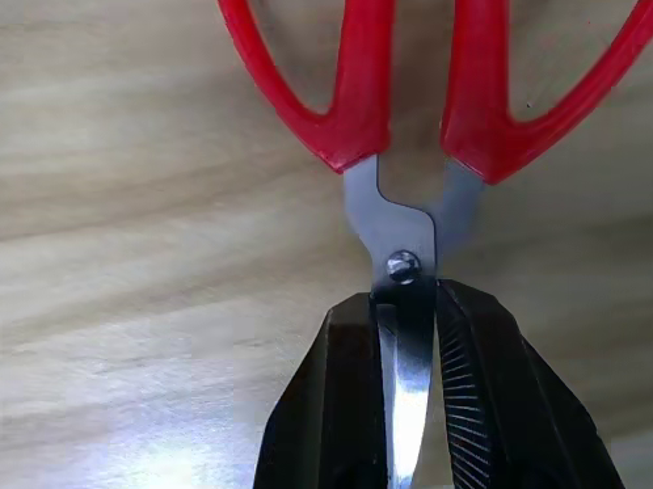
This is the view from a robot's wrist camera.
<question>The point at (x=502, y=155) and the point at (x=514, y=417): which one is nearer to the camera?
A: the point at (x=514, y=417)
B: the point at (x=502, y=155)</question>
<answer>A</answer>
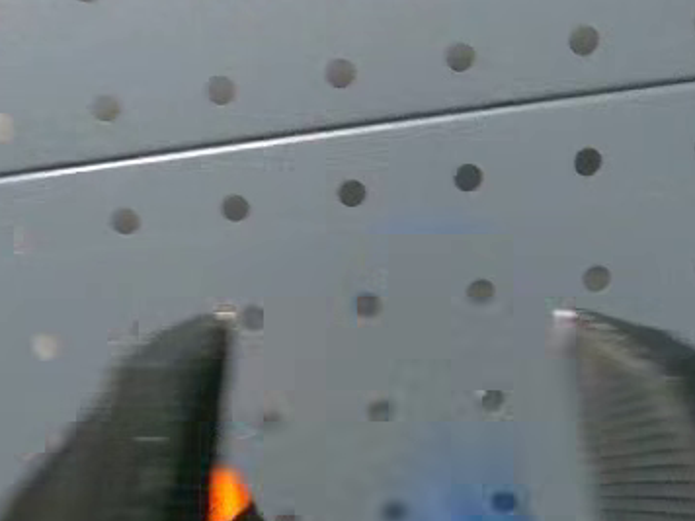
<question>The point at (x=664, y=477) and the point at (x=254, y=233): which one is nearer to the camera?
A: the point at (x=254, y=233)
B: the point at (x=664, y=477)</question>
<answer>B</answer>
